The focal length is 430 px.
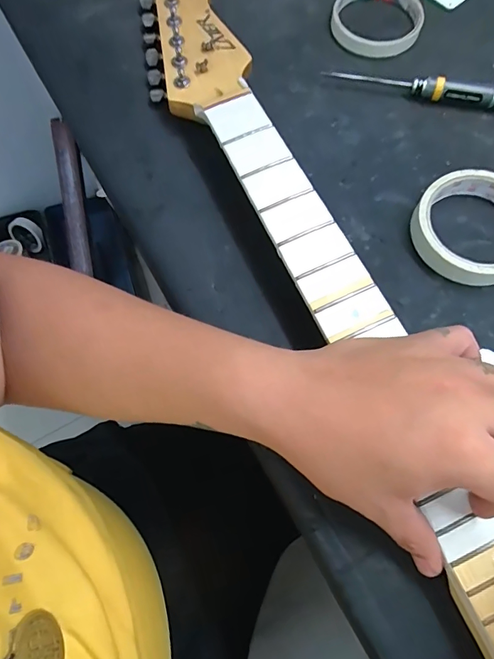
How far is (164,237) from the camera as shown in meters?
0.358

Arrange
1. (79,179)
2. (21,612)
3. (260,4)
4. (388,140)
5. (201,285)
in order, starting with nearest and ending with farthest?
(21,612) → (201,285) → (388,140) → (260,4) → (79,179)

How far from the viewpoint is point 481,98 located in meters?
0.385

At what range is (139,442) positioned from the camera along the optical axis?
20.48 inches

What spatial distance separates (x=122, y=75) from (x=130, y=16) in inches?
3.12

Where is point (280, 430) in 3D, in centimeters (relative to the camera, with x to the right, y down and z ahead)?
(1.8, 5.5, 23.3)

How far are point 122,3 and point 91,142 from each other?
0.163 m

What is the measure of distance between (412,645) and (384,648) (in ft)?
0.054

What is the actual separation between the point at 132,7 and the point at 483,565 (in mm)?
551

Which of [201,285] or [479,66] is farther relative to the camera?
[479,66]

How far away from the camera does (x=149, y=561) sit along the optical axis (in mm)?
378

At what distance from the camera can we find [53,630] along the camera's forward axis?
253 millimetres

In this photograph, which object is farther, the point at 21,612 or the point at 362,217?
the point at 362,217

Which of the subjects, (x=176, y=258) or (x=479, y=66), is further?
(x=479, y=66)

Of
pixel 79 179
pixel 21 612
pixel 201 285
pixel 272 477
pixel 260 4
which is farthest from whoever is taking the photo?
pixel 79 179

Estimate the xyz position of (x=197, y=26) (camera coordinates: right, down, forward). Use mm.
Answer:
(-45, -272, 394)

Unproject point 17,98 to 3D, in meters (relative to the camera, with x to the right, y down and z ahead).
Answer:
(-0.495, -0.497, 0.927)

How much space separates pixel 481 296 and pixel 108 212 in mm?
1105

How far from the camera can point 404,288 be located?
1.106 feet

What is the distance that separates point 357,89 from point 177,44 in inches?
6.52

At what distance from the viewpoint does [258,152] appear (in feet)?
1.094

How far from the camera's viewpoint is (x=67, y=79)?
416mm

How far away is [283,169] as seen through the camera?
333mm
